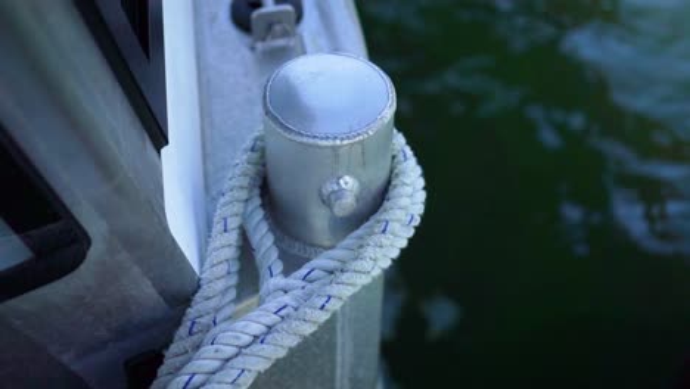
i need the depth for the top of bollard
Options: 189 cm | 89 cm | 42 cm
89 cm
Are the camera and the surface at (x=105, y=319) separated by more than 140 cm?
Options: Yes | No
No
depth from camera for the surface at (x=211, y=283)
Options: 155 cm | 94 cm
94 cm
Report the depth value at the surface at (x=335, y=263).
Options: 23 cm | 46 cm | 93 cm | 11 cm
93 cm
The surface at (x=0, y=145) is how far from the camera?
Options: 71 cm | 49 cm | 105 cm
71 cm
